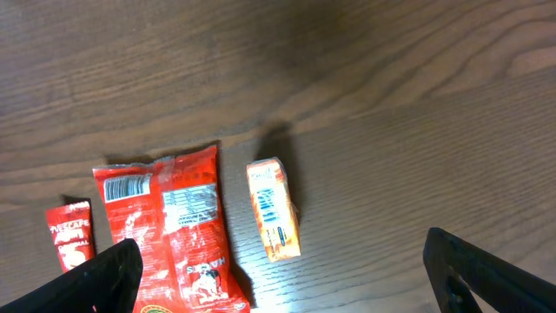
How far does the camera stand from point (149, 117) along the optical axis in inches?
10.36

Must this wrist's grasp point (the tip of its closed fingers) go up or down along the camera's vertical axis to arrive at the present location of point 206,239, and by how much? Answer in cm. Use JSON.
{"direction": "down", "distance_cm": 3.6}

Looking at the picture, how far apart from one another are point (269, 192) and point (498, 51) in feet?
0.80

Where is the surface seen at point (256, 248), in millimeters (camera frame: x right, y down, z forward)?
(-17, 86, 261)

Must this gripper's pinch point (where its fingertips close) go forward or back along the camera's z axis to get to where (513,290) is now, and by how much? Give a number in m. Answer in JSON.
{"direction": "back", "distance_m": 0.034}

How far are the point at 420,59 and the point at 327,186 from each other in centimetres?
14.3

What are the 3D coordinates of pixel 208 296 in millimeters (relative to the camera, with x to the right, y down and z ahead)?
(-57, 119, 237)

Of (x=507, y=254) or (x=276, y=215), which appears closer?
(x=276, y=215)

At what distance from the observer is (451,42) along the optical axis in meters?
0.25

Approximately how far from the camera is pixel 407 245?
0.841 ft

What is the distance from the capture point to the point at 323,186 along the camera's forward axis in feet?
0.85

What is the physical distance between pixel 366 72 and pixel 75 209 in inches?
11.72

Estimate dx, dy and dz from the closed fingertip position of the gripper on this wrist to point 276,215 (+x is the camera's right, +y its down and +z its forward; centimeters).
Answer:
(0.1, 0.9, 11.3)

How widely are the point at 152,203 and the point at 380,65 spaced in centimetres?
23.3

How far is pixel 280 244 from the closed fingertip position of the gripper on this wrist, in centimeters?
12.0

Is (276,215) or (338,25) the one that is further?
(338,25)

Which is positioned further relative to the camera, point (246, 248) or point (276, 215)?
point (246, 248)

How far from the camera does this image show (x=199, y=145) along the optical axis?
262 mm

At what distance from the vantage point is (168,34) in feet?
0.86

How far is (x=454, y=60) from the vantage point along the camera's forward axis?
25.4 centimetres

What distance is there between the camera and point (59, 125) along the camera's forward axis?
0.27m

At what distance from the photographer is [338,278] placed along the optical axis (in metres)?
0.26

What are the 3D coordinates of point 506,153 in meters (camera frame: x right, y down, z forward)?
(0.209, -0.002, 0.253)

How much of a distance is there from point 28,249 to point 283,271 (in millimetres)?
245

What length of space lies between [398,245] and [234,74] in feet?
0.71
